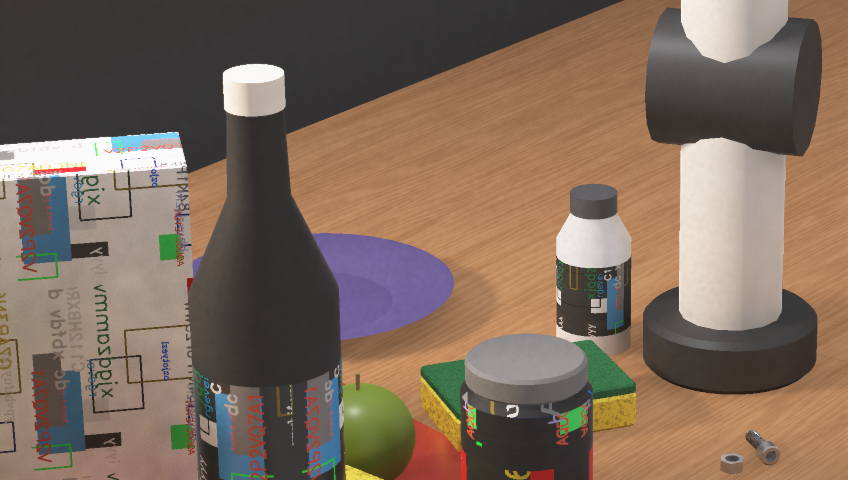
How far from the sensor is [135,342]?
1.524 metres

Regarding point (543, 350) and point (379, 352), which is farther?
point (379, 352)

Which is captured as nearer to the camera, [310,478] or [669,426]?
[310,478]

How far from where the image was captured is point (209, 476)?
1.418m

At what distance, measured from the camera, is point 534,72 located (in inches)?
91.74

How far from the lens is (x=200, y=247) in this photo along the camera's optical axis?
6.480 feet

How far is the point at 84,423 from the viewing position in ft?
5.040

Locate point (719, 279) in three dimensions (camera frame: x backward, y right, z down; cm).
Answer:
(-171.8, 18.2, 2.4)

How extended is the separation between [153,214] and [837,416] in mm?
457

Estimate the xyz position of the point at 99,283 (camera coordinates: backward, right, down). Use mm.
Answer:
(-1508, -175, 24)

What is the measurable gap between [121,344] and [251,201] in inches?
7.38

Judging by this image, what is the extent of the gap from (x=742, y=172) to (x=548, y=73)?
2.132 ft

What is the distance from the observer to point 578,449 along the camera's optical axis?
1512 mm

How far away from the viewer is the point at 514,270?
6.305ft

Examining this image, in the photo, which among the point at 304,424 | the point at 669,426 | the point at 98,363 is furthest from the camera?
the point at 669,426

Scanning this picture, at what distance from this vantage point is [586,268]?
175.8cm

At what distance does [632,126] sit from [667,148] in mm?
58
